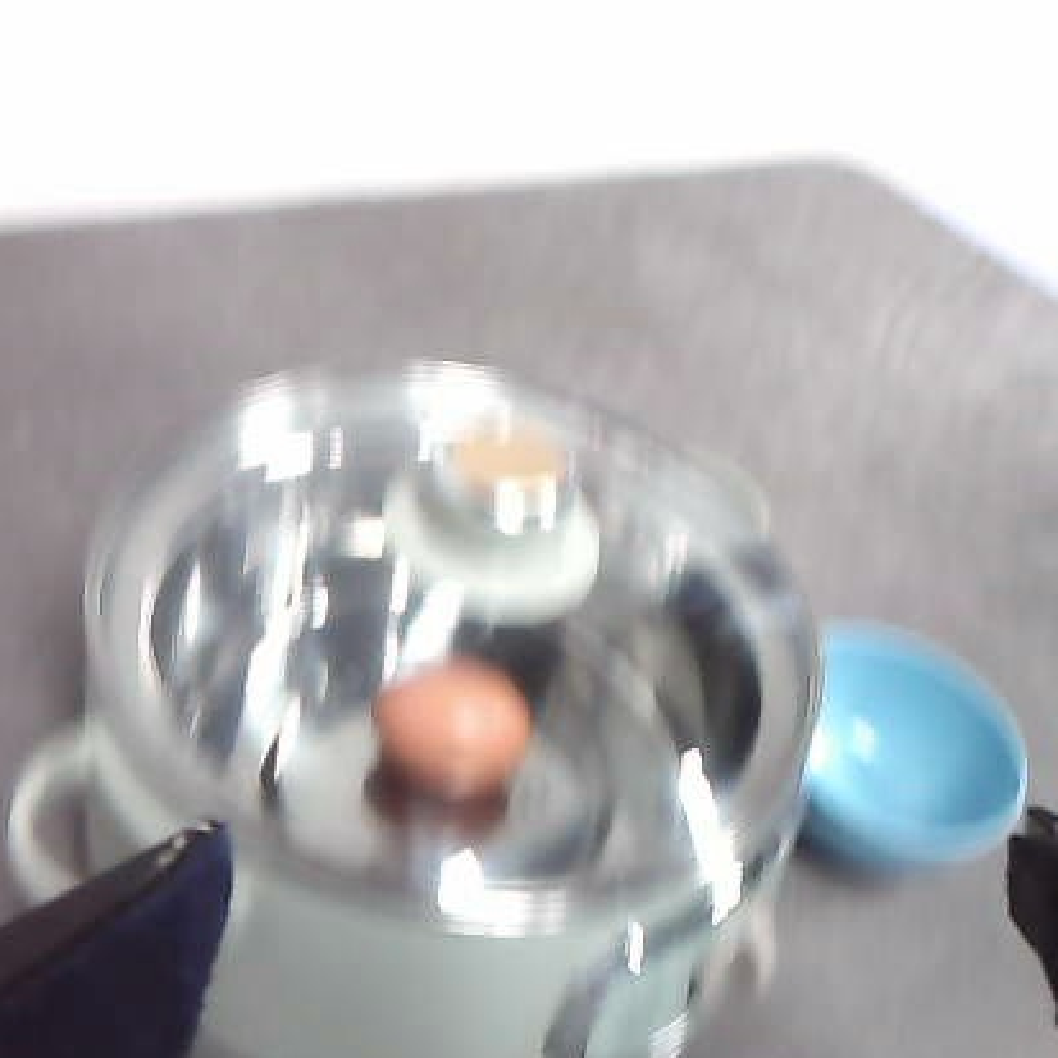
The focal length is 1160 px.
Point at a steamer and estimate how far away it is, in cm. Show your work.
Location: (431, 1002)
Edge pixels: (85, 642), (788, 856)
Span in the image = √((788 − 85)² + (856 − 642)²) = 735 px
Actual span ≈ 22.3 cm
Depth = focal length × actual span / span in the image = 1160 × 22.3 / 735 = 35.2 cm
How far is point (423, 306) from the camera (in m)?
0.777
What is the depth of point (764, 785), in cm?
37.8
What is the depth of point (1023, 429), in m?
0.844
